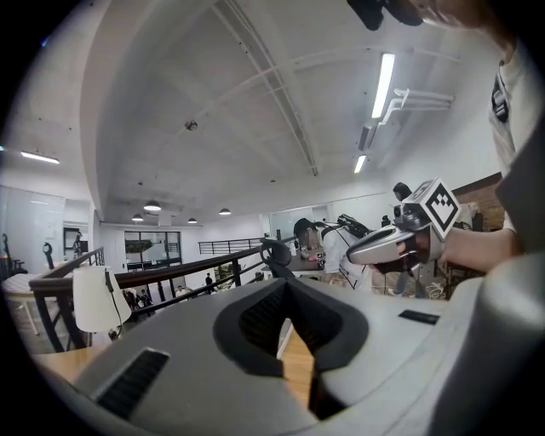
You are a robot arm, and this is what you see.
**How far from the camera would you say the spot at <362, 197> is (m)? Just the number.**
4.46

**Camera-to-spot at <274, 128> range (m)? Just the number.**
2.58

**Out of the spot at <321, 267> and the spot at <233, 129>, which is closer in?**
spot at <321, 267>

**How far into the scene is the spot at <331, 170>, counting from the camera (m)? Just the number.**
4.86

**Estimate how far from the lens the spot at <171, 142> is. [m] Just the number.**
2.25

